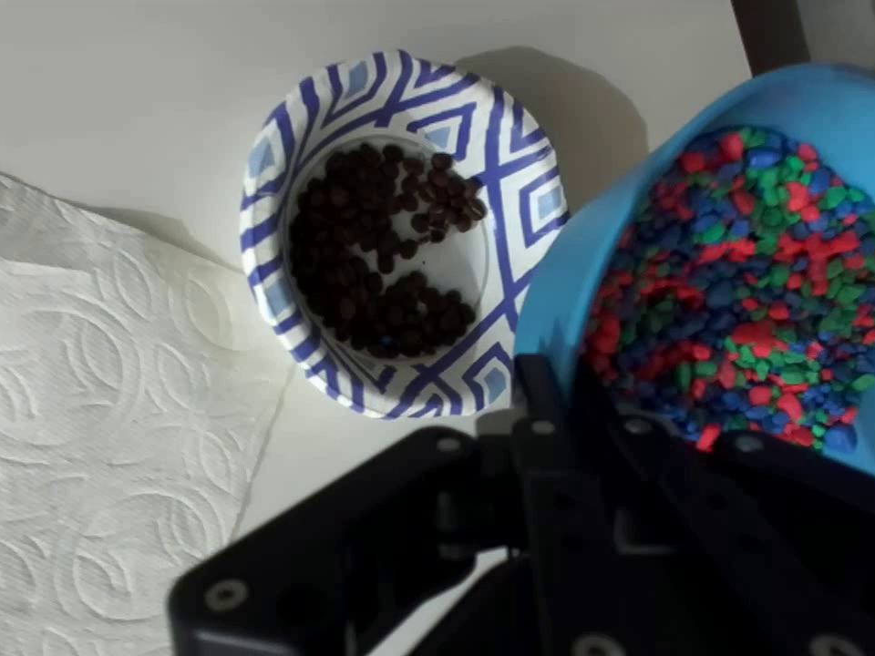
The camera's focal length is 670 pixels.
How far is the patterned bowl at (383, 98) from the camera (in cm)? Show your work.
Actual size ≈ 14.1 cm
Opposite edges: (335, 398), (449, 66)
Apparent size = sqrt((449 - 335)^2 + (398 - 66)^2) = 351 px
Distance = focal length * actual size / apparent size = 670 * 14.1 / 351 = 26.9 cm
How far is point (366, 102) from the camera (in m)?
0.267
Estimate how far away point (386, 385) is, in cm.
26.5
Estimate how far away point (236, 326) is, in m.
0.264
